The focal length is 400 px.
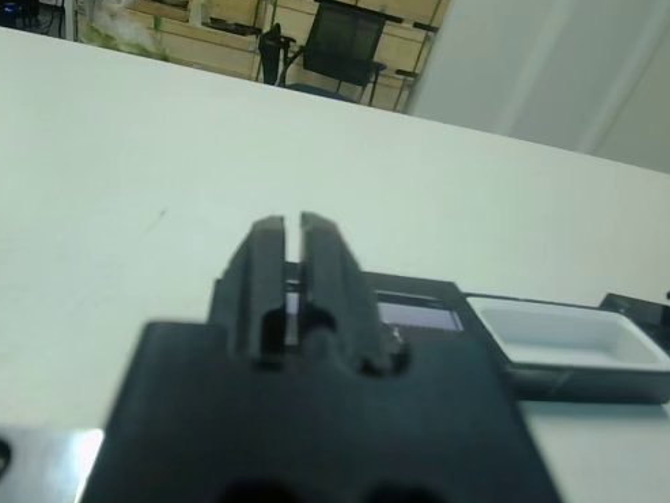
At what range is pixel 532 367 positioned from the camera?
17.2cm

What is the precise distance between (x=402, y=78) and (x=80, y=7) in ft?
7.060

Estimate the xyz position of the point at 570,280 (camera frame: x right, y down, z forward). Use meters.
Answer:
(0.168, 0.021, 0.310)

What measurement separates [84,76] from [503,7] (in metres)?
2.722

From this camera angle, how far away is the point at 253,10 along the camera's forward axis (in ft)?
8.945

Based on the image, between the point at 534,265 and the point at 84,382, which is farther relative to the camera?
the point at 534,265

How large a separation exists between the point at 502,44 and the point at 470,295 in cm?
285.8

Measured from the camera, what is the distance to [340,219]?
29.6cm

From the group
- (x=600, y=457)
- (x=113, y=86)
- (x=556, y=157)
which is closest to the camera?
(x=600, y=457)

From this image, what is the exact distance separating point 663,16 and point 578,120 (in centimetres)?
72.3

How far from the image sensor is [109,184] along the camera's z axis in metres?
0.250

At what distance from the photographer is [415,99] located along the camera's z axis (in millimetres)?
2790

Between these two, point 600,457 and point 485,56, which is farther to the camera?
point 485,56

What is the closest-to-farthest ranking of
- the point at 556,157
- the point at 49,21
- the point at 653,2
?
the point at 556,157 < the point at 653,2 < the point at 49,21

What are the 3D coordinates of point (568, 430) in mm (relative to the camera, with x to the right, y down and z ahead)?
(97, 75, 178)

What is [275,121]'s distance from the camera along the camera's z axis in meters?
0.479

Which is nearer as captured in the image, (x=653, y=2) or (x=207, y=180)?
(x=207, y=180)

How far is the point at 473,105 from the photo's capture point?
2.724m

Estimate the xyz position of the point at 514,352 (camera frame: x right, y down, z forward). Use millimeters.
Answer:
(75, 43, 177)

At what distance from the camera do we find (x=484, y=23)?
254.3cm

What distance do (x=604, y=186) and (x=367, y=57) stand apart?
7.288 ft

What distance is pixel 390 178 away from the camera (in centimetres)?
40.7

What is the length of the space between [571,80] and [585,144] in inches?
17.75
